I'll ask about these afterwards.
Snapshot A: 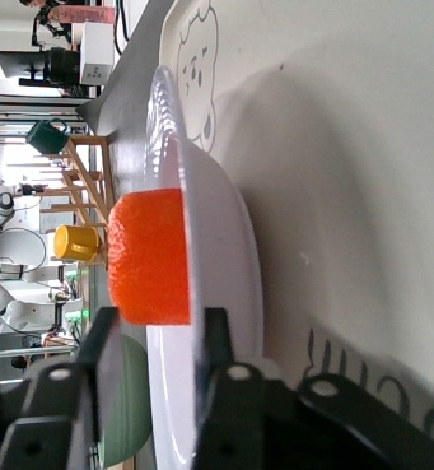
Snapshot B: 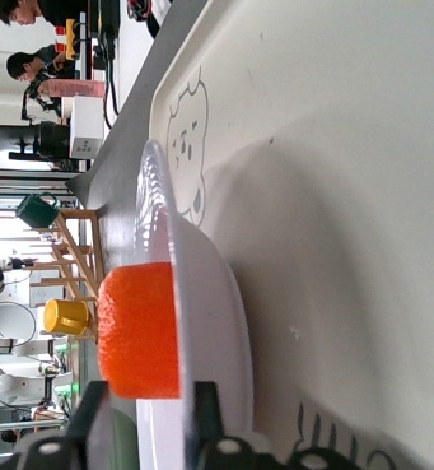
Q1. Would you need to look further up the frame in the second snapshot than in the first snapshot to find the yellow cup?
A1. no

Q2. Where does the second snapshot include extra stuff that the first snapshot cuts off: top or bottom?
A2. top

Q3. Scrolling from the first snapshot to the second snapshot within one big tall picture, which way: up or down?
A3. up

